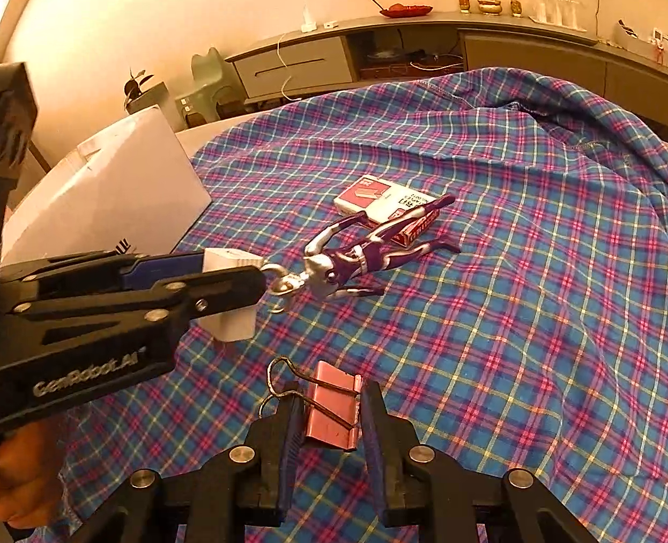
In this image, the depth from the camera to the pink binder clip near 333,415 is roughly 114 mm.
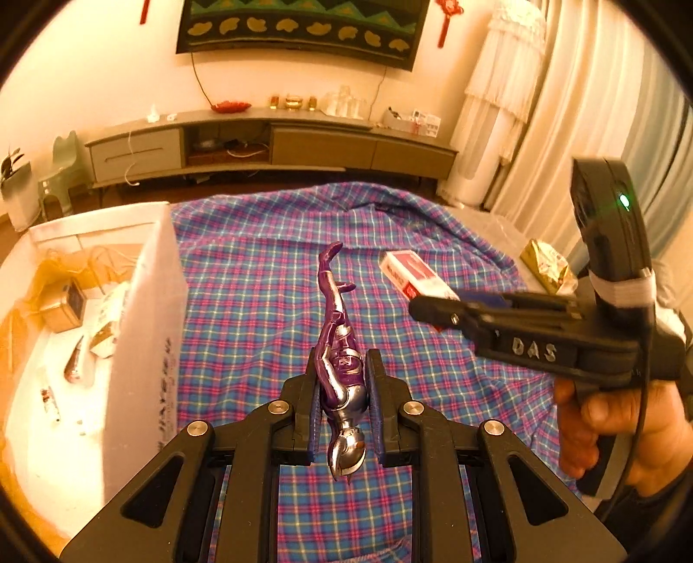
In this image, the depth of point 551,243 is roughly 1318 mm.
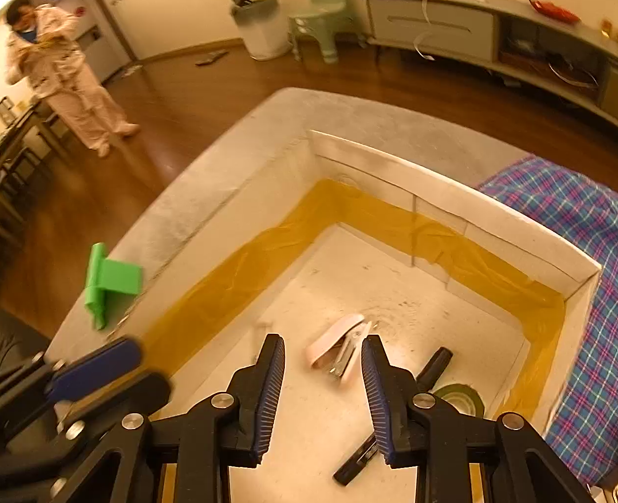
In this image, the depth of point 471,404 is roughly 182 mm.
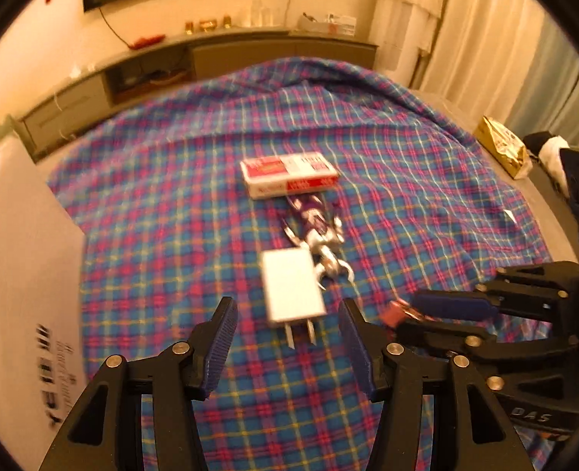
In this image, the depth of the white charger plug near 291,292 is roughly 125 mm.
